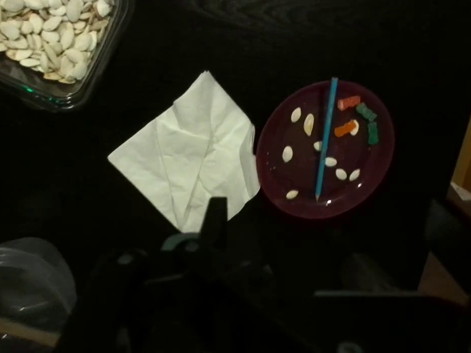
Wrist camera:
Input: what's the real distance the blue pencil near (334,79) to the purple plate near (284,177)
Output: About 13.9 cm
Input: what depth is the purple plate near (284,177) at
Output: About 49.6 cm
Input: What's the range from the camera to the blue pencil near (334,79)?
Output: About 45.0 cm
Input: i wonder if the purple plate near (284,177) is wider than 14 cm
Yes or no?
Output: Yes
